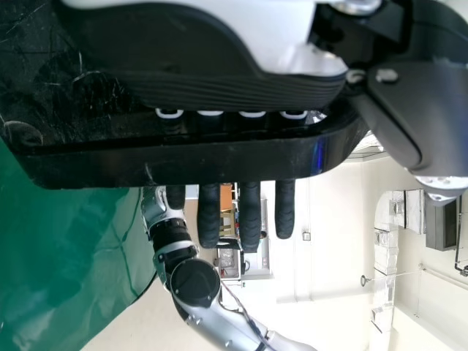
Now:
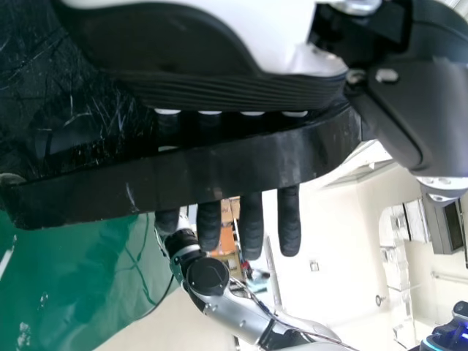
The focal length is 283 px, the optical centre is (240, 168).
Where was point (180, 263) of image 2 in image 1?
[164, 262]
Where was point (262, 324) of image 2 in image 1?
[250, 346]
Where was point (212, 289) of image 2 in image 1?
[198, 300]
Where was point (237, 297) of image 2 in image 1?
[225, 311]
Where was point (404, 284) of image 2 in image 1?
[390, 269]
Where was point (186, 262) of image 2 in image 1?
[171, 261]
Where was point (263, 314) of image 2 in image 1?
[253, 335]
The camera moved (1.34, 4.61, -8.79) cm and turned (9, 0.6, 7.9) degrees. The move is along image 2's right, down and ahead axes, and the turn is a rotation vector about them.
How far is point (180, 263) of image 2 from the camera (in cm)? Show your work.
Match in image 1: (164, 262)
Lens distortion: too large to triangulate
Estimated depth ≈ 41.4 cm
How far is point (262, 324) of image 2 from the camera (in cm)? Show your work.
Match in image 1: (250, 346)
Lens distortion: too large to triangulate
Estimated depth ≈ 35.7 cm
